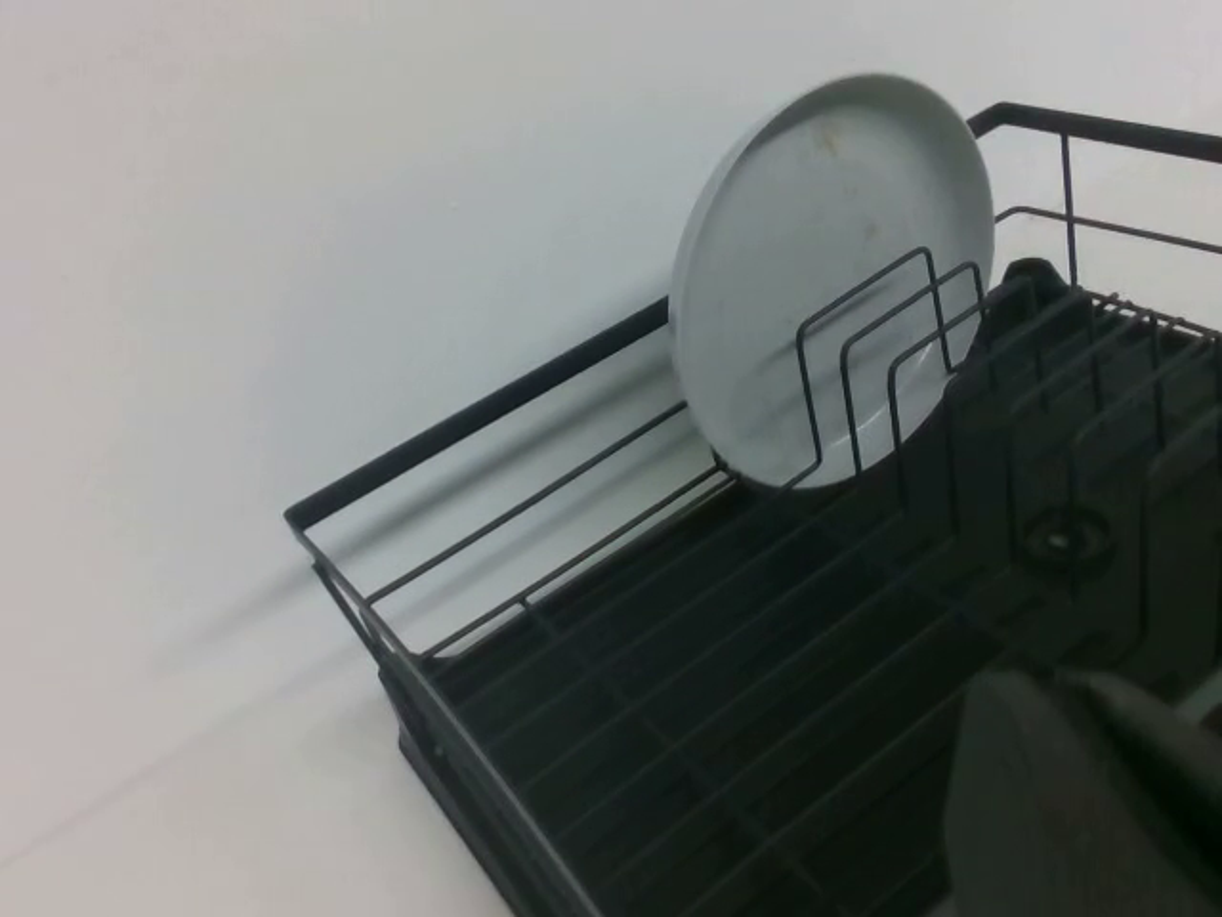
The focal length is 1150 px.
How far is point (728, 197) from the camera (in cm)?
48.4
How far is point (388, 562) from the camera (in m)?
0.571
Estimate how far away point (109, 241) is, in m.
0.451
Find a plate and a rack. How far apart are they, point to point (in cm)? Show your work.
Plate: at (820, 230), depth ≈ 52.1 cm
Rack: at (478, 413), depth ≈ 49.0 cm
Difference in the image plane ≈ 17.3 cm
Depth difference = 52.1 - 49.0 = 3.1 cm
Total distance = sqrt(difference in the image plane^2 + depth difference^2) = sqrt(17.3^2 + 3.1^2) = 17.6 cm
